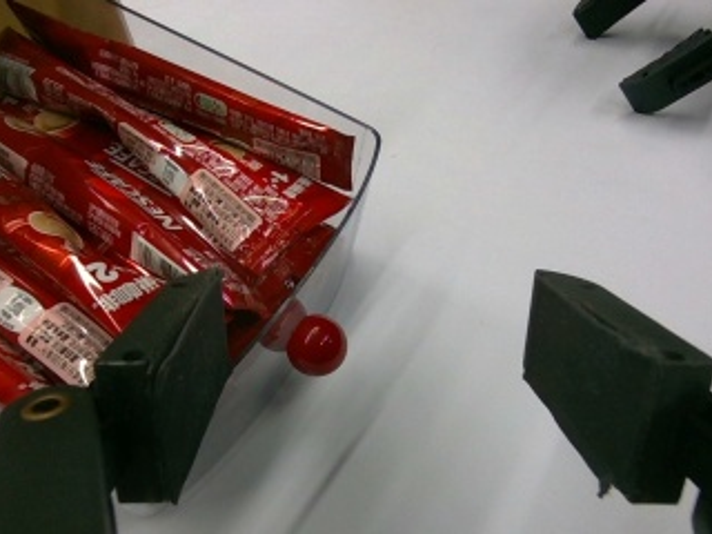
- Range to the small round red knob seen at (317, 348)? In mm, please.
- 132 mm
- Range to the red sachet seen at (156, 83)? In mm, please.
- 167 mm
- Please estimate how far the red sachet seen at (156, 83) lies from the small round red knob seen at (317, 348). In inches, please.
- 4 in
